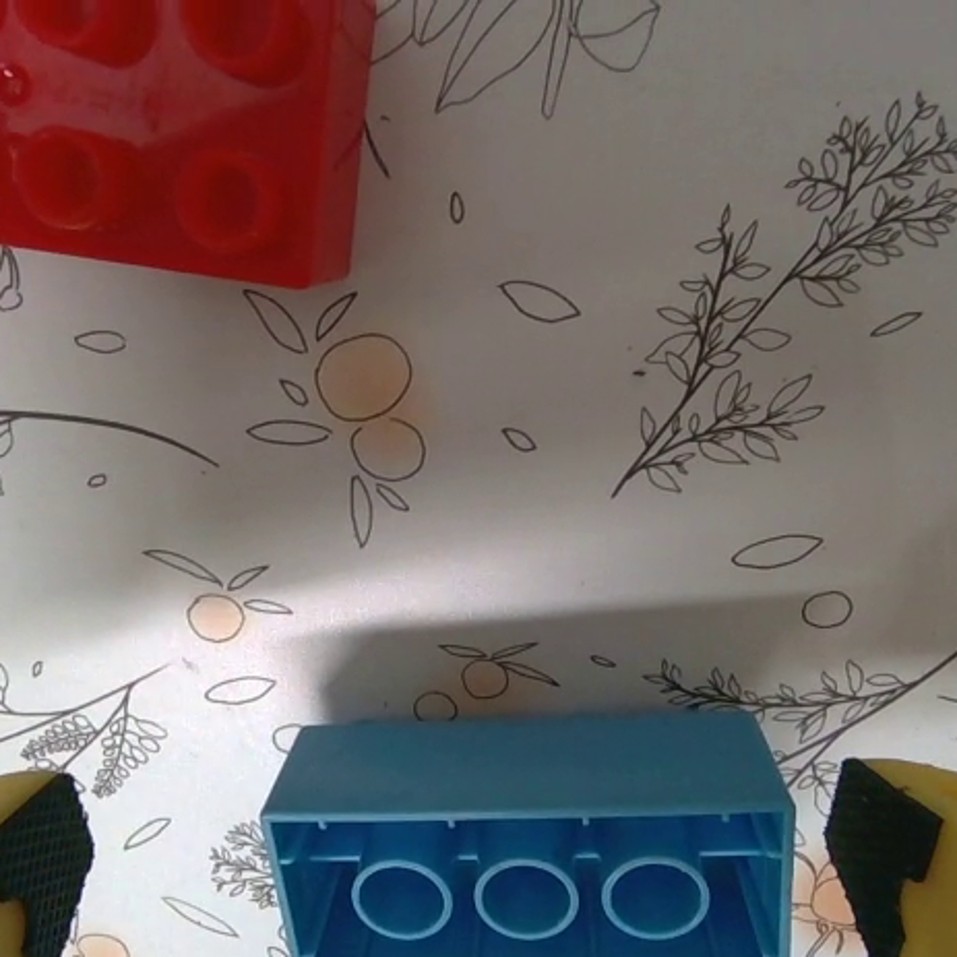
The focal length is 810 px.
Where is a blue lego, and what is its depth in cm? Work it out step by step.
Position in the image: (563, 852)
Edges: (271, 851), (790, 851)
Span in pixels = 790 - 271 = 519 px
Real span ≈ 6.2 cm
Depth = focal length × real span / span in pixels = 810 × 6.2 / 519 = 9.7 cm
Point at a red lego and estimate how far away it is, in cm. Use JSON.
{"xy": [141, 133], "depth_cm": 7.8}
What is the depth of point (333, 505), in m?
0.11
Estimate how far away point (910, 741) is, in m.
0.11
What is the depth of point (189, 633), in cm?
11.9
